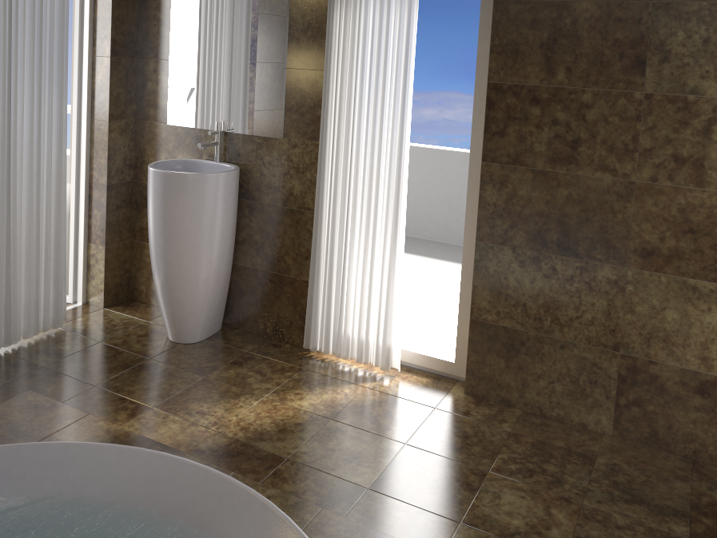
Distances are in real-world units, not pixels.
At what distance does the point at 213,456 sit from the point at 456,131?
52.2 ft

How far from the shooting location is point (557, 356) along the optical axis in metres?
3.12

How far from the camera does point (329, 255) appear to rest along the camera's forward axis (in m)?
3.45

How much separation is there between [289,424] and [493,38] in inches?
71.9

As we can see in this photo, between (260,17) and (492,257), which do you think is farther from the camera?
(260,17)

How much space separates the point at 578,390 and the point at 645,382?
0.90 feet

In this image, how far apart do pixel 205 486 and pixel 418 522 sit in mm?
709

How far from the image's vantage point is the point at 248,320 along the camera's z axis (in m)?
3.84

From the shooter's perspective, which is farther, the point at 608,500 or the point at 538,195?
the point at 538,195

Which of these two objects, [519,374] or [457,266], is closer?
[519,374]

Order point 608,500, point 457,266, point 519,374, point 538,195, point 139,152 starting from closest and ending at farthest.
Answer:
point 608,500 → point 538,195 → point 519,374 → point 139,152 → point 457,266

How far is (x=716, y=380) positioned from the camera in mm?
2852

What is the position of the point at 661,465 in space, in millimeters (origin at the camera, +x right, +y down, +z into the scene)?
(1166, 734, 2913)

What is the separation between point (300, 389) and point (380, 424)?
0.43 meters

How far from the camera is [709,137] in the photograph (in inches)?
103

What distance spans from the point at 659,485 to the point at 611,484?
0.18 meters

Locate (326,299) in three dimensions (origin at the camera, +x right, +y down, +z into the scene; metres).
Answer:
(-0.16, 0.14, 3.52)

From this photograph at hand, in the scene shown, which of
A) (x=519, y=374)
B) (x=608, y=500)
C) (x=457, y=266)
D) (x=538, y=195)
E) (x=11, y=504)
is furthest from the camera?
(x=457, y=266)

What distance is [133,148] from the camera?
3951 mm

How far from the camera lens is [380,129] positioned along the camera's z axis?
10.4 feet

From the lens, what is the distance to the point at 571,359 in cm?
309

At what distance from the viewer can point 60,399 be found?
121 inches

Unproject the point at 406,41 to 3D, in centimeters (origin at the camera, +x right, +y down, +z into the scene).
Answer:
(22, -102, 301)
